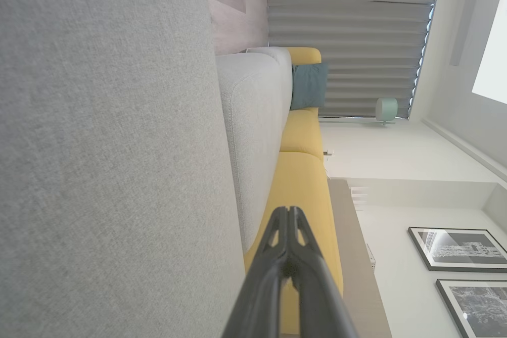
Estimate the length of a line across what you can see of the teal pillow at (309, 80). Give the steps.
Physical span ≈ 42.2 cm
Endpoints: (308, 106), (310, 64)
Span in the image = √((310 - 308)² + (106 - 64)²) = 42 px
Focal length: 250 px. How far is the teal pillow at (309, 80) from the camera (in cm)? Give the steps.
Distance from the camera = focal length · physical span / span in the image = 250 · 42.2 / 42 = 251.2 cm
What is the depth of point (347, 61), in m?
3.308
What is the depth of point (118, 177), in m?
0.164
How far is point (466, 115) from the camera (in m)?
2.757
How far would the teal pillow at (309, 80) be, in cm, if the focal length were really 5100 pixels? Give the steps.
Distance from the camera = focal length · physical span / span in the image = 5100 · 42.2 / 42 = 5124.3 cm
